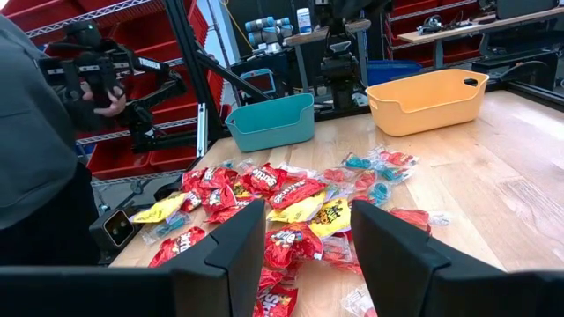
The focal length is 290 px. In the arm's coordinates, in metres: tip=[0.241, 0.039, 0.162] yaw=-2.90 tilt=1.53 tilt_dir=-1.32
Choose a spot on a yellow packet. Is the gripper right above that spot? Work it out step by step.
Yellow packet: at (165, 207)
Where the gripper would land: below the picture
Error right in the picture ≈ -0.240 m
Error up in the picture ≈ 0.301 m
Picture right, in the arm's axes = (cos(yaw), sin(yaw)) = (cos(-2.90), sin(-2.90)) = (-0.971, -0.239)
Picture up, in the arm's axes = (-sin(yaw), cos(yaw)) = (0.239, -0.971)
Move = error right × picture right + error up × picture up = -0.240 × (-0.971, -0.239) + 0.301 × (0.239, -0.971) = (0.305, -0.235) m
New position = tip + move = (0.241, 0.039) + (0.305, -0.235) = (0.546, -0.196) m
Distance to move = √(0.305² + (-0.235)²) = 0.385 m
Lined up (within 0.02 m)? 0.385 ≥ 0.02, so no
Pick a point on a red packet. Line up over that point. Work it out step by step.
Red packet: at (173, 246)
Where the gripper would land: below the picture
Error right in the picture ≈ -0.198 m
Error up in the picture ≈ 0.209 m
Picture right, in the arm's axes = (cos(yaw), sin(yaw)) = (cos(-2.90), sin(-2.90)) = (-0.971, -0.239)
Picture up, in the arm's axes = (-sin(yaw), cos(yaw)) = (0.239, -0.971)
Move = error right × picture right + error up × picture up = -0.198 × (-0.971, -0.239) + 0.209 × (0.239, -0.971) = (0.242, -0.156) m
New position = tip + move = (0.241, 0.039) + (0.242, -0.156) = (0.483, -0.117) m
Distance to move = √(0.242² + (-0.156)²) = 0.288 m
Already lined up (within 0.02 m)? 0.288 ≥ 0.02, so no
